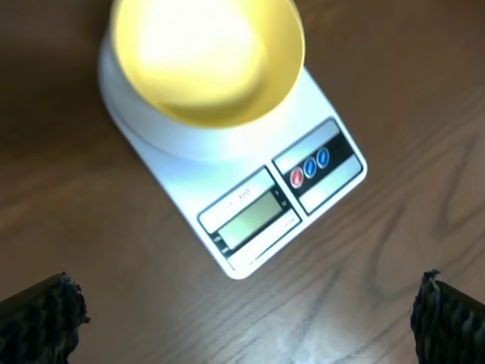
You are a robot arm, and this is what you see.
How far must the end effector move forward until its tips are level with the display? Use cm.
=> 16 centimeters
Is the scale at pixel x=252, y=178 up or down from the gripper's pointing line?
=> down
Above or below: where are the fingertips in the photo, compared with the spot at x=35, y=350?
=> above
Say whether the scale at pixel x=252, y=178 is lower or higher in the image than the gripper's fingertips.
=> higher
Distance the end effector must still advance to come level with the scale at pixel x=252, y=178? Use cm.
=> 18 centimeters
